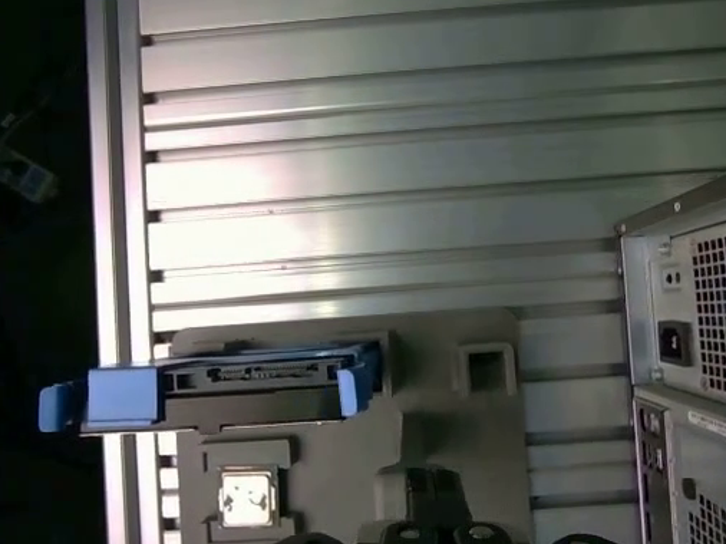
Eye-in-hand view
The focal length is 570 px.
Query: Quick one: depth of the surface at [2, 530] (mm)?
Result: 1234 millimetres
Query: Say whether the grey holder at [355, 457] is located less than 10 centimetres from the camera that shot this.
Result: No
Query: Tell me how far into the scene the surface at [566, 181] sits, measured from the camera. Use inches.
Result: 14.2 inches
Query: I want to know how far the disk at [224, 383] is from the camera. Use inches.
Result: 8.3 inches
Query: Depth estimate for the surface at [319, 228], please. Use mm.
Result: 372 millimetres
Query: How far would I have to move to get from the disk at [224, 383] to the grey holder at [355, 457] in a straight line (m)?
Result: 0.165 metres
